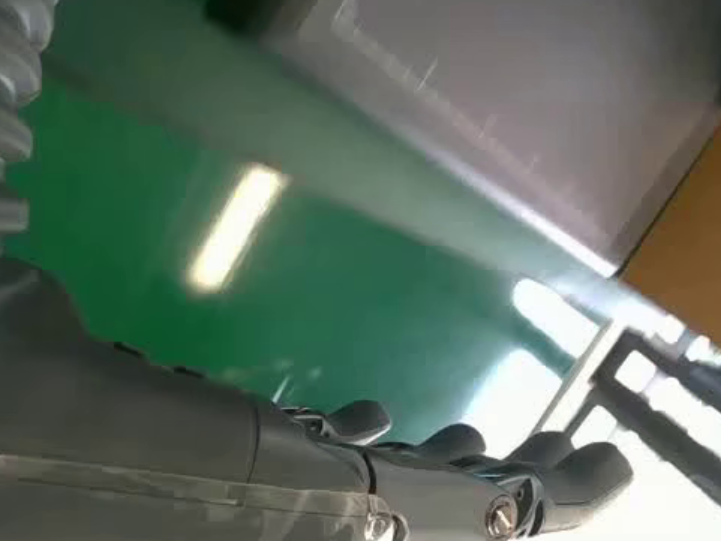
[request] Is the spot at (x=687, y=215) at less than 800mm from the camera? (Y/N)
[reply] Y
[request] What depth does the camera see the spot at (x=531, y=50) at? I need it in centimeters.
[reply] 28.0cm, roughly.
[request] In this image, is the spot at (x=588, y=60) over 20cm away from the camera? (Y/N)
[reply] Y
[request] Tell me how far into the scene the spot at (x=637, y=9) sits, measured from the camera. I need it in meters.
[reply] Roughly 0.311m.
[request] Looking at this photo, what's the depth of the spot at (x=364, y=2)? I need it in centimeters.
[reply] I'd say 22.0cm.
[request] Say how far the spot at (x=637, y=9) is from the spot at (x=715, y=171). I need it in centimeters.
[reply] About 22.8cm, straight-line.
